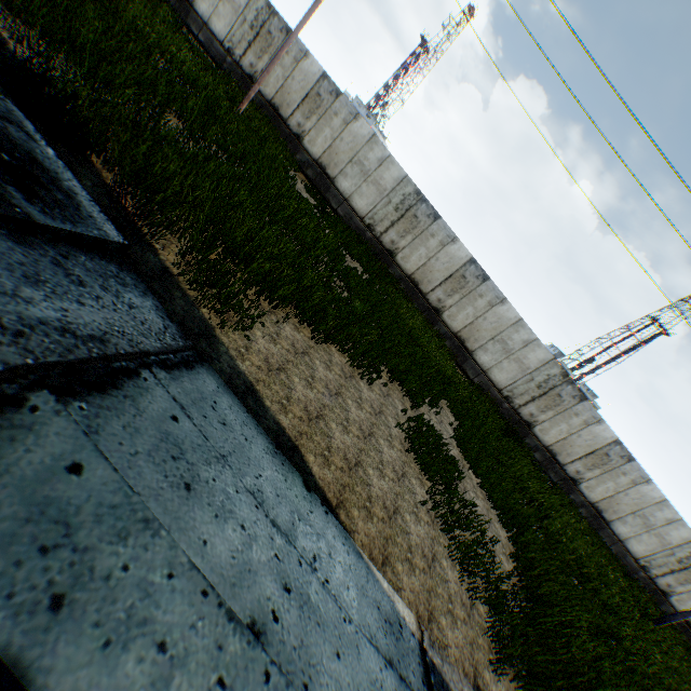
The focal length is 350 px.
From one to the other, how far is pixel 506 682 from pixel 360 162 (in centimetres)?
1799

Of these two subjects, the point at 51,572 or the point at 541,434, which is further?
the point at 541,434

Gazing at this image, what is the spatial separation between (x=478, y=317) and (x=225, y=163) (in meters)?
12.8

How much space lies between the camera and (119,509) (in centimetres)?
216

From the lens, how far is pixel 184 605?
2.11 m

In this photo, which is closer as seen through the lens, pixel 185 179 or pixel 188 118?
pixel 185 179

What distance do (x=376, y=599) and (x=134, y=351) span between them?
3797 mm

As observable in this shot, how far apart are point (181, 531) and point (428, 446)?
6.61 m

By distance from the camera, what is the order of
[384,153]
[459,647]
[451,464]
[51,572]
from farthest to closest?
1. [384,153]
2. [451,464]
3. [459,647]
4. [51,572]

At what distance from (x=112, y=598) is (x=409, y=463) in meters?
5.92

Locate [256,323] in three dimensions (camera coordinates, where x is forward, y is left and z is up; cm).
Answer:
(593, 153, 38)

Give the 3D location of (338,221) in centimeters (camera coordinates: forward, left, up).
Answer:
(1500, 30, 537)

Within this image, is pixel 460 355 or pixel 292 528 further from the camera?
pixel 460 355

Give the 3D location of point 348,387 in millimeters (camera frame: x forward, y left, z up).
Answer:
(7094, -55, -853)

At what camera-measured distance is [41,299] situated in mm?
2756

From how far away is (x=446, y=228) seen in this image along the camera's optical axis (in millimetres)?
16203

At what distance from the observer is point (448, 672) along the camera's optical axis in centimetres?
428

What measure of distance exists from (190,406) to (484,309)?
1567cm

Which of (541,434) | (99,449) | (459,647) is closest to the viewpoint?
(99,449)

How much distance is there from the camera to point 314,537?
3.79 meters

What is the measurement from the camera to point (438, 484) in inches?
293

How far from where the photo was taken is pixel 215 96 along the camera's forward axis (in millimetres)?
11711

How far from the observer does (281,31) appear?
53.0 feet
